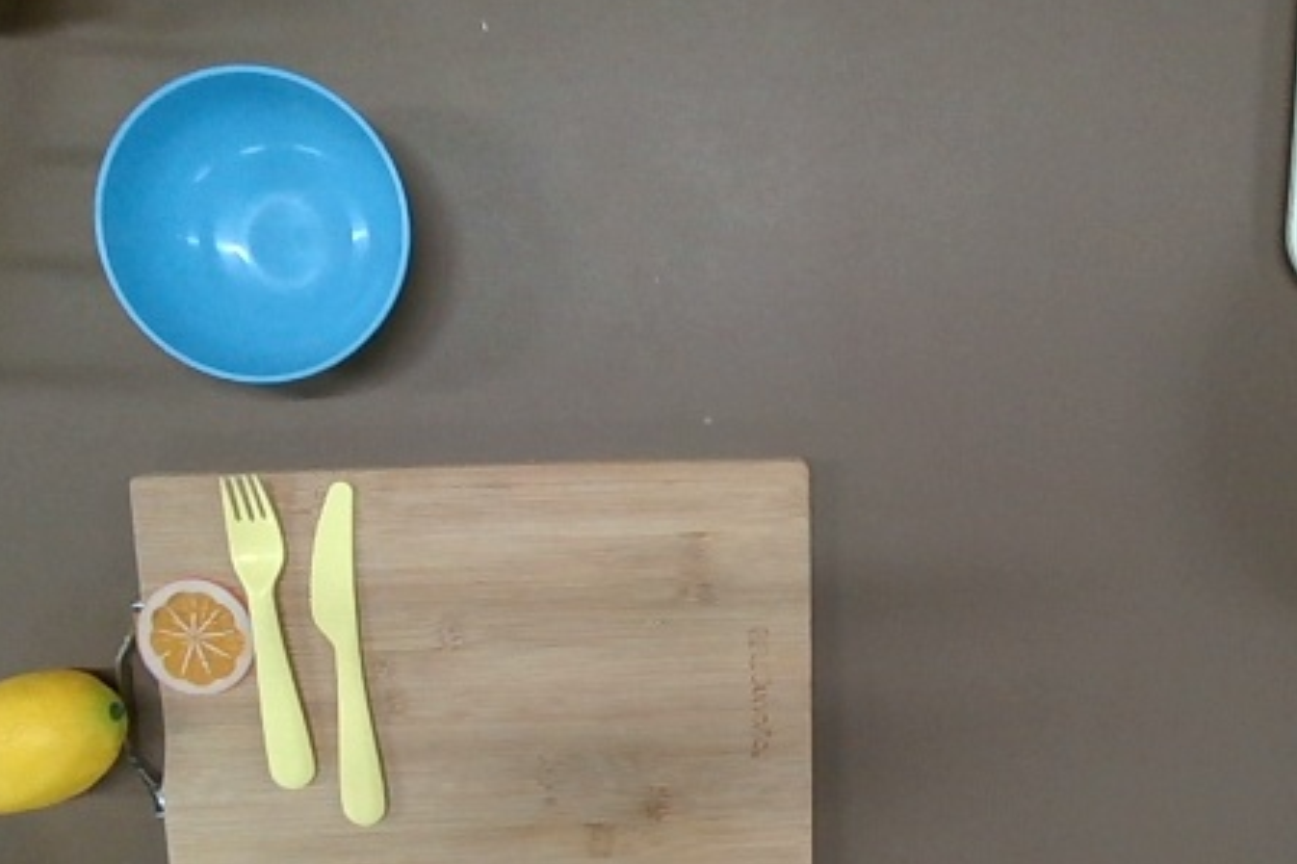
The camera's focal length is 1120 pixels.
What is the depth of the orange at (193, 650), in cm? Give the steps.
Physical span ≈ 5.8 cm
Edges: (193, 579), (193, 694)
Apparent span = 694 - 579 = 115 px
Depth = focal length × physical span / apparent span = 1120 × 5.8 / 115 = 56.5 cm
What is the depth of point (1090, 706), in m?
0.591
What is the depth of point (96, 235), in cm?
48.4
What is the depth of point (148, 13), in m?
0.521
